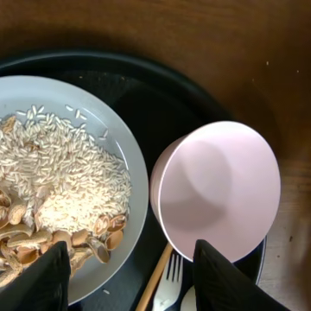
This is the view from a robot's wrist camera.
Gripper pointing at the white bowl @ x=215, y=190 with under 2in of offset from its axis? No
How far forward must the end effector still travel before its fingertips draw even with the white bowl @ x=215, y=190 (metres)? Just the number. 0.167
